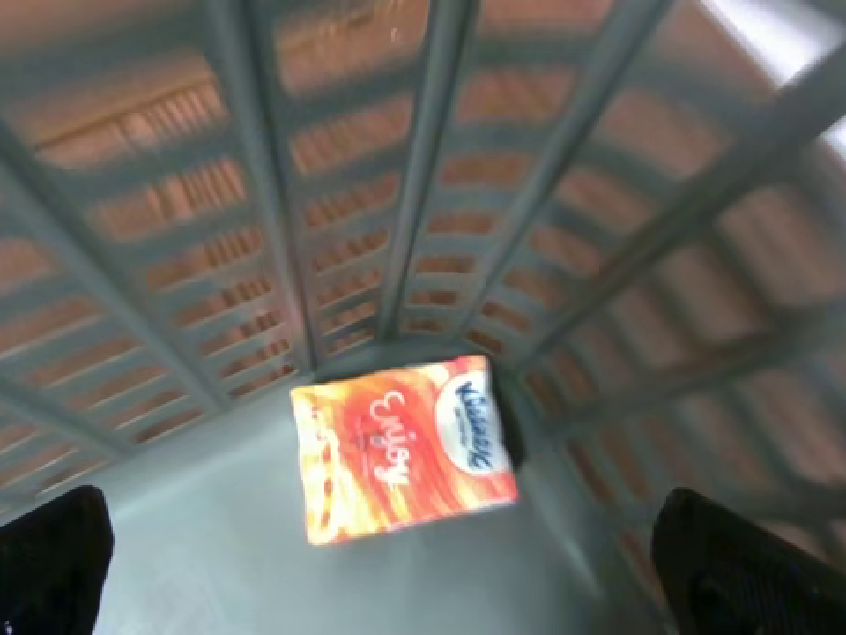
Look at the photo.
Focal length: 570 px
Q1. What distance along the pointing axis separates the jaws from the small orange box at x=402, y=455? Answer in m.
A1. Roughly 0.090m.

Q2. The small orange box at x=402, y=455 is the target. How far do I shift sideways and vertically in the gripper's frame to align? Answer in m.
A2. It's 0.009m to the right and 0.060m down.

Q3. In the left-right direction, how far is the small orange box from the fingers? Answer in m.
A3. 0.009m to the right, approximately.

